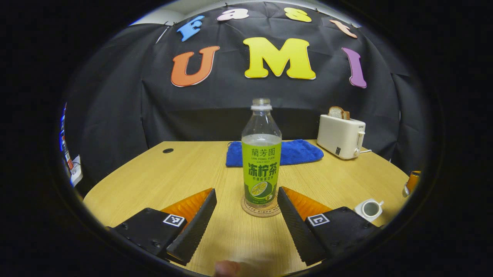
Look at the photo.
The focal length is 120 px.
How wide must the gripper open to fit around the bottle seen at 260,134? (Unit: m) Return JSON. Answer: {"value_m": 0.052}
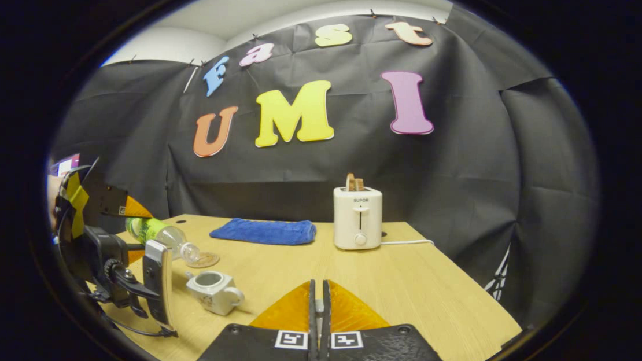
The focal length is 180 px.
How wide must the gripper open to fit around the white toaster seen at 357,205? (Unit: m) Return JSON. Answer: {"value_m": 0.120}
